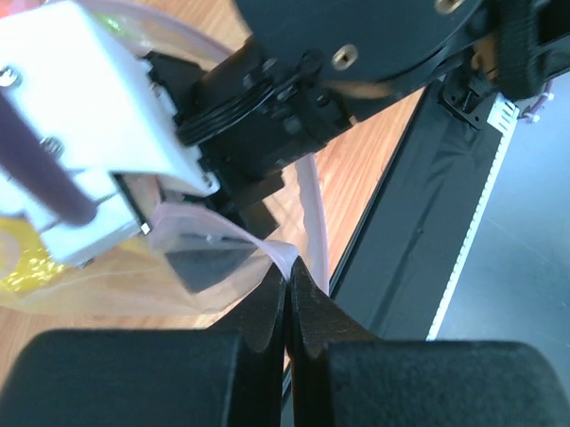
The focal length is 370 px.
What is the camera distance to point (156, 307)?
0.296 metres

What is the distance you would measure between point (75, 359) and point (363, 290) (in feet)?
1.151

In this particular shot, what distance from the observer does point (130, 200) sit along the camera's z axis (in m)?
0.104

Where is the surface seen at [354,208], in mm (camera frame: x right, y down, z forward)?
(71, -5, 372)

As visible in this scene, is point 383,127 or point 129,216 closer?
point 129,216

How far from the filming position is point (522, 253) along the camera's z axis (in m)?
0.444

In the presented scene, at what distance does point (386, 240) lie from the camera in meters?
0.378

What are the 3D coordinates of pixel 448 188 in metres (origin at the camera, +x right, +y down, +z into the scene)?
(0.184, -0.028, 0.411)

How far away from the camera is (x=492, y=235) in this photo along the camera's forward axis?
1.411ft

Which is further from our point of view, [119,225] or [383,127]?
[383,127]

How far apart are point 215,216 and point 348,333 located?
0.086 metres

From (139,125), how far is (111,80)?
0.013 metres

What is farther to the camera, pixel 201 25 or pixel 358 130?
pixel 358 130

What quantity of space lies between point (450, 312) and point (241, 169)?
333mm

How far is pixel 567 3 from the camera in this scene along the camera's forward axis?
0.367ft

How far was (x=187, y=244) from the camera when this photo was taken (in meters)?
0.151

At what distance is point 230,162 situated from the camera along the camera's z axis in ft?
0.534

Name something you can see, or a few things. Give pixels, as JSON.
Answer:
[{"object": "zip-top bag", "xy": [267, 246]}]
